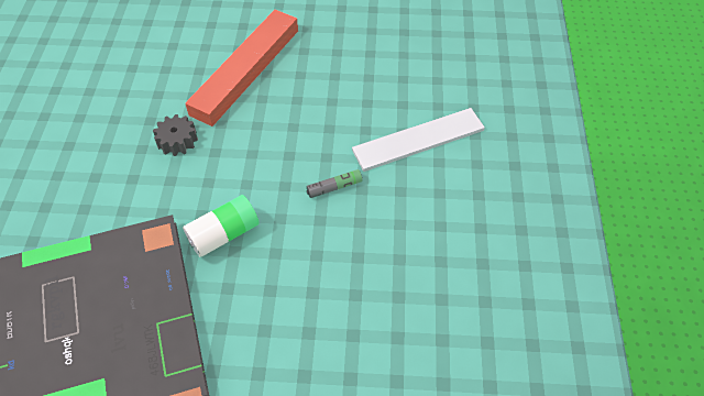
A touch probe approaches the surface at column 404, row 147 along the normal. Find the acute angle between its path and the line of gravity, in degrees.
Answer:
~2 degrees
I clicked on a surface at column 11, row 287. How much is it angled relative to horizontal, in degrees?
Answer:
~0 degrees
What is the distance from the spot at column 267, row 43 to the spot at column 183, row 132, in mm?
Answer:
~120mm
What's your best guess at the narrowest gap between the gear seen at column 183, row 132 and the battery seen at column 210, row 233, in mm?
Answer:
~74mm
